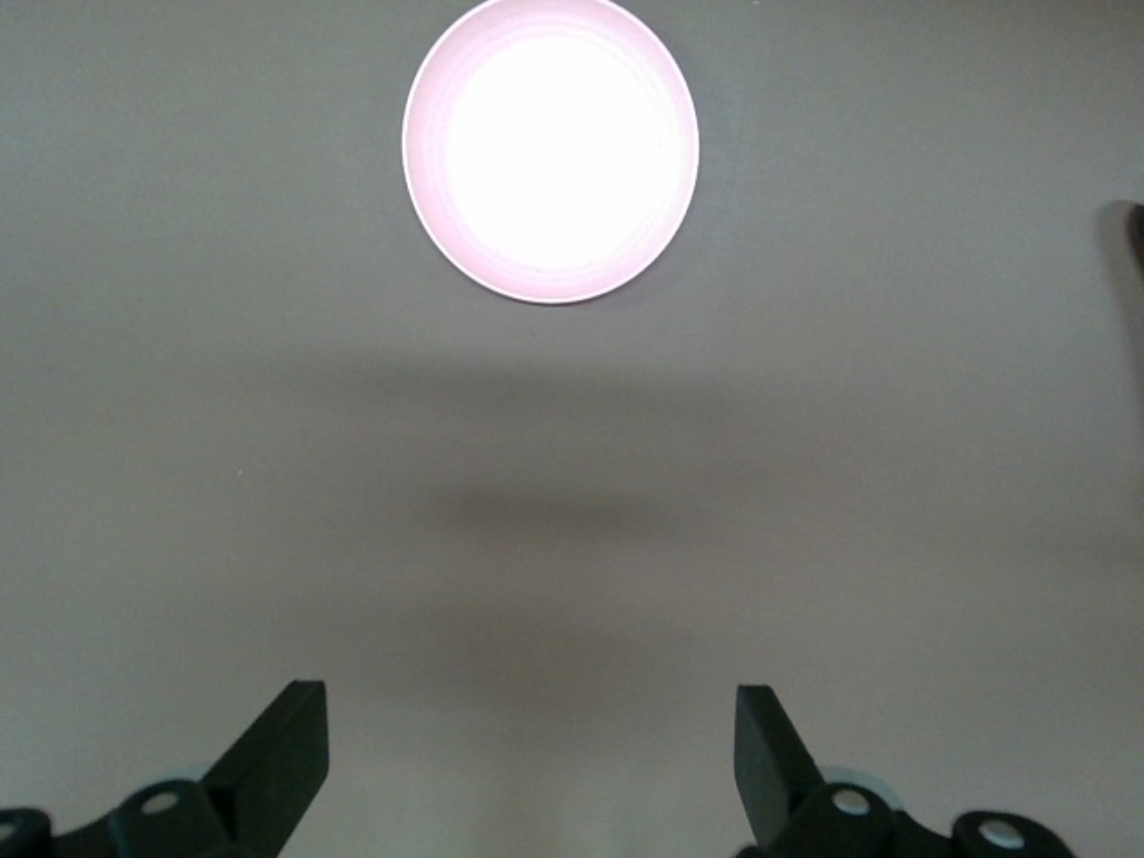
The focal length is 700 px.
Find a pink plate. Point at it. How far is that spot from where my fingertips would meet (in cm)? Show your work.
Where the fingertips would meet: at (534, 698), depth ≈ 16.4 cm
Pink plate: at (551, 151), depth ≈ 47.8 cm
Ahead = object depth - fingertip depth = 47.8 - 16.4 = 31.4 cm
Right of the fingertips ≈ -0.8 cm
Down from the fingertips ≈ -26.0 cm
Straight-line distance = √(ahead² + right² + down²) = √(31.4² + (-0.8)² + (-26.0)²) = 40.8 cm
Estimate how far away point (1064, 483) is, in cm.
54.3
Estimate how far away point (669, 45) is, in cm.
46.8
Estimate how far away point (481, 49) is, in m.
0.46
